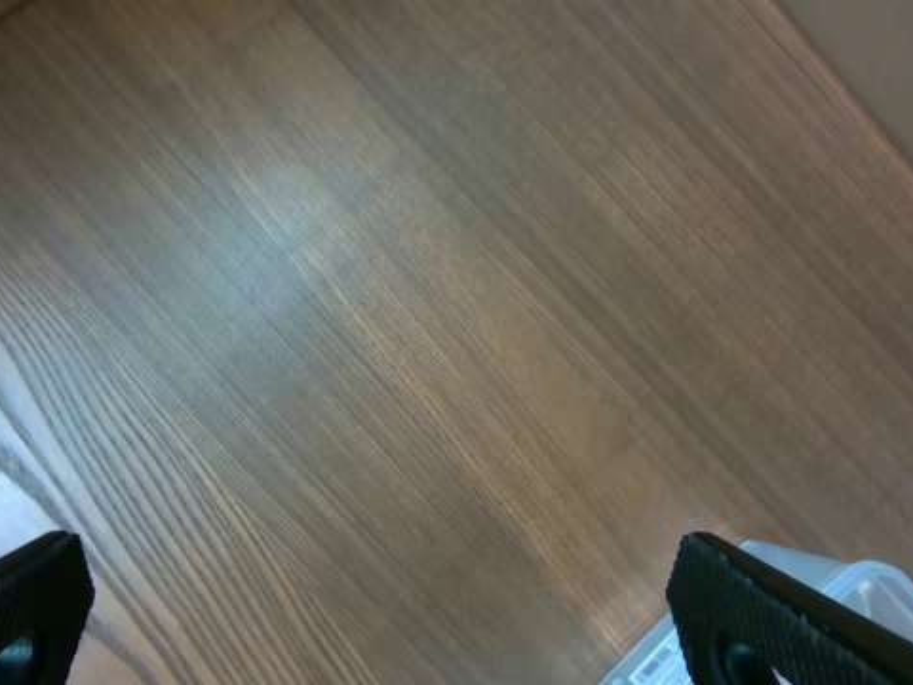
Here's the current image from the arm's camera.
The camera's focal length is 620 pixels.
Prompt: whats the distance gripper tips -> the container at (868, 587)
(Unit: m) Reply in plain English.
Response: From the end effector fingertips to the container at (868, 587) it is 0.353 metres.

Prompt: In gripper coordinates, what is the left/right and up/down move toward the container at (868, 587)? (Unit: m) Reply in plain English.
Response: Aligning the claw with the container at (868, 587) in the gripper's frame takes 0.254 metres to the right and 0.184 metres down.

